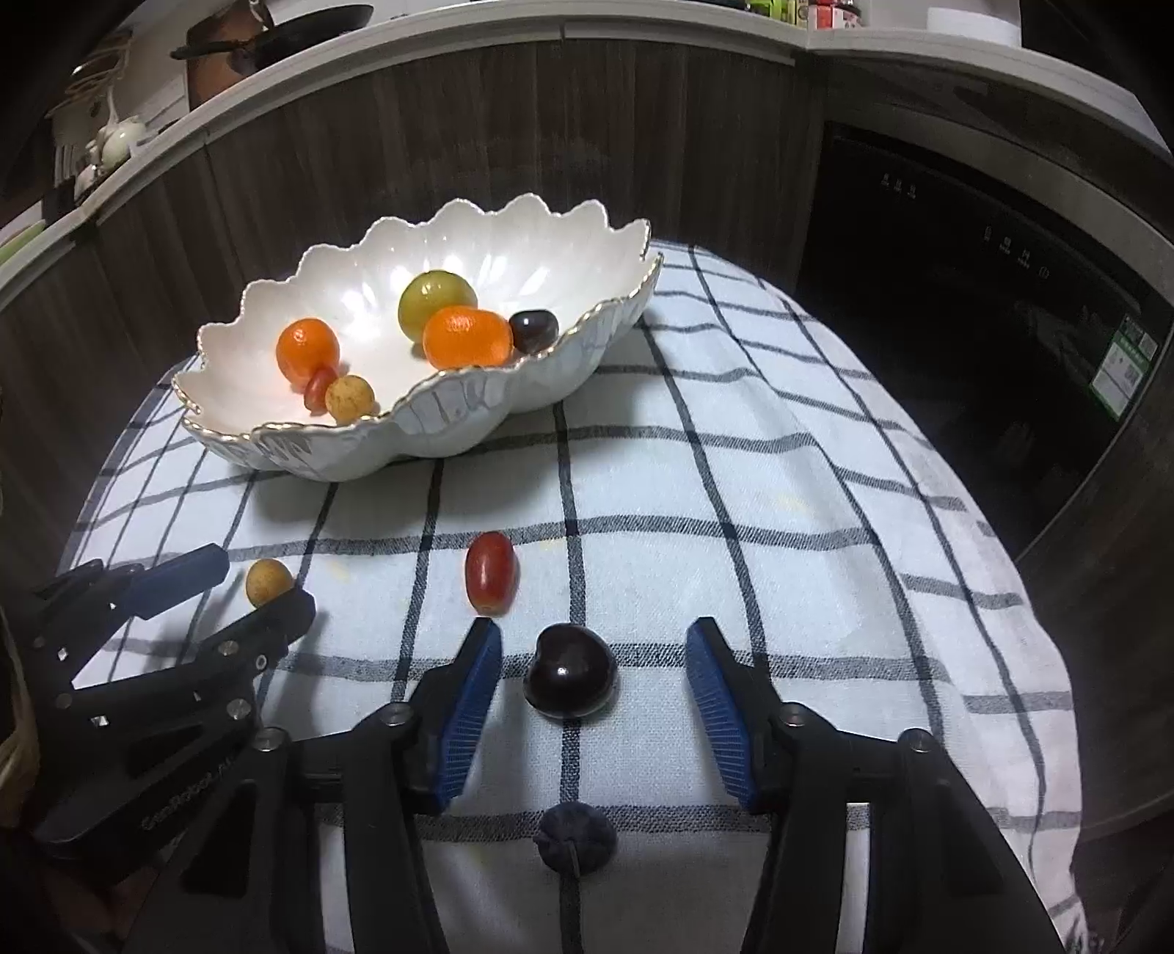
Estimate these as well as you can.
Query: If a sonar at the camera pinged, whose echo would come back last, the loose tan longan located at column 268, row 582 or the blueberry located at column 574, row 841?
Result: the loose tan longan
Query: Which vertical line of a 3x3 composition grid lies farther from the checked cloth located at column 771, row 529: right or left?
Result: left
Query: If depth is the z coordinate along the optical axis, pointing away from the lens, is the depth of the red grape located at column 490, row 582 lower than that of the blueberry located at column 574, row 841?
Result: no
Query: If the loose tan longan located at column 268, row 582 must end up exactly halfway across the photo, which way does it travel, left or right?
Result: right
